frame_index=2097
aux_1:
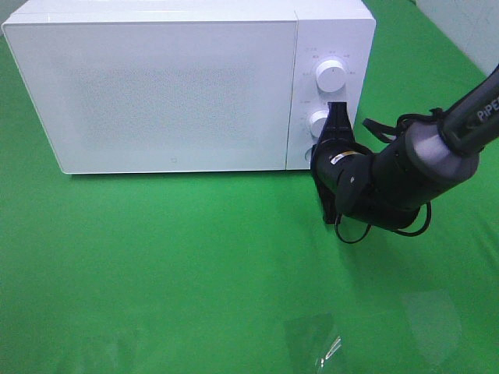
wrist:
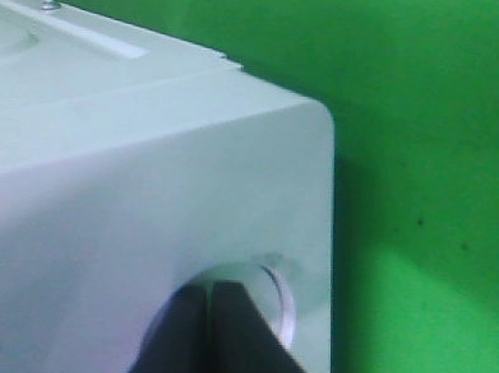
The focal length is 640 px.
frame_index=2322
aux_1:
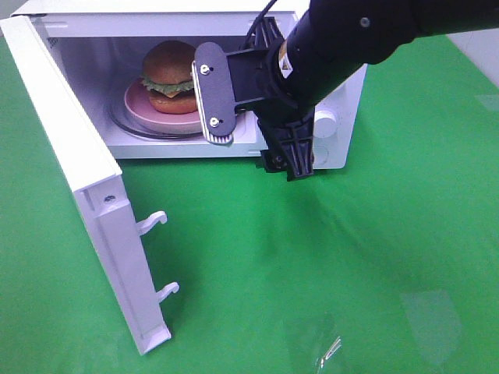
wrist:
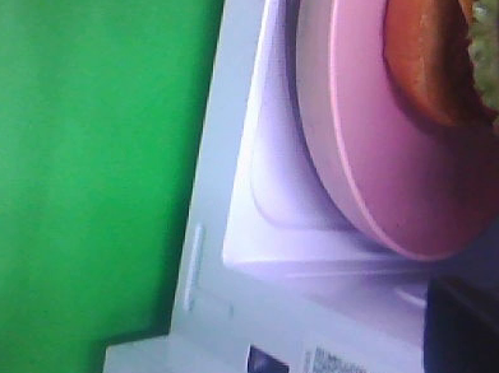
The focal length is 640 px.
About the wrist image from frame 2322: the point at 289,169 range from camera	11.6 in.
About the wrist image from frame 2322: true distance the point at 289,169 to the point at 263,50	2.2 in.
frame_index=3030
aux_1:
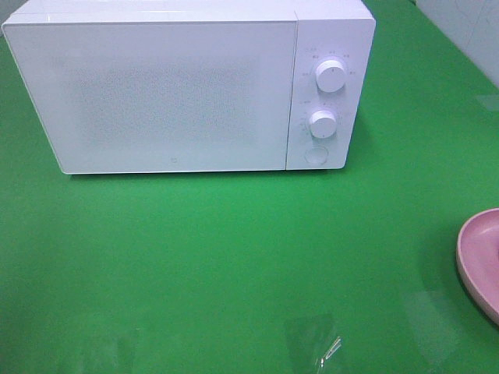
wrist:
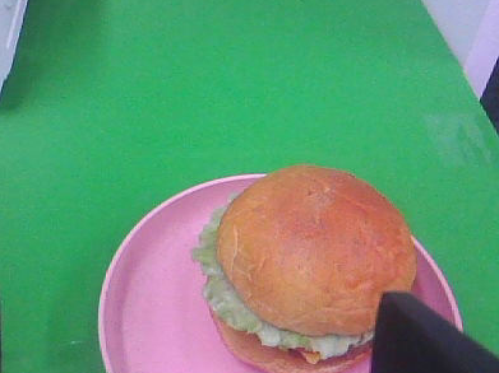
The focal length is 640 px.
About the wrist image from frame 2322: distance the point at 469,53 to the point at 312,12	2.6 in.
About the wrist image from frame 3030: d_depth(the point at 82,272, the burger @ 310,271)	3.8 in.
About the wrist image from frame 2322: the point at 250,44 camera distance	10.7 in.
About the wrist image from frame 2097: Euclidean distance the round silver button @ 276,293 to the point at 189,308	1.1 in.
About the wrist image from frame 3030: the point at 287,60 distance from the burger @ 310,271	11.8 in.
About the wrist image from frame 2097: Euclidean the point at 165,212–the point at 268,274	1.1 in.
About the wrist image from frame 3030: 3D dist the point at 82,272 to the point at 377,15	15.2 in.
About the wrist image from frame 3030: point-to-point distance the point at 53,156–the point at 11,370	6.9 in.
